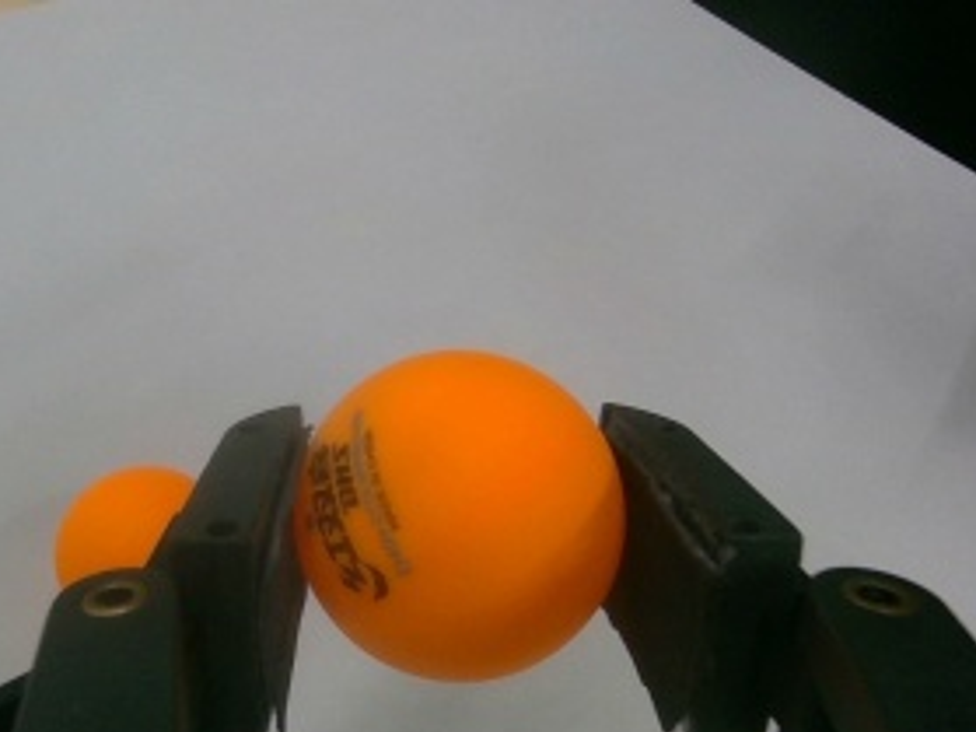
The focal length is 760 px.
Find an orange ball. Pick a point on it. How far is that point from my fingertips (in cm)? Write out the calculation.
Where the fingertips would meet: pixel (442, 471), depth ≈ 11.4 cm
Orange ball: pixel (463, 495), depth ≈ 6.9 cm
Forward = object depth − fingertip depth = 6.9 − 11.4 = -4.5 cm
Right of the fingertips ≈ -0.2 cm
Down from the fingertips ≈ -0.1 cm
Total distance = √(forward² + right² + down²) = √((-4.5)² + (-0.2)² + (-0.1)²) = 4.5 cm
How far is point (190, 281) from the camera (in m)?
0.25
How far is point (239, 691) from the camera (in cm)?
7.5
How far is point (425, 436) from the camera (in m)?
0.07
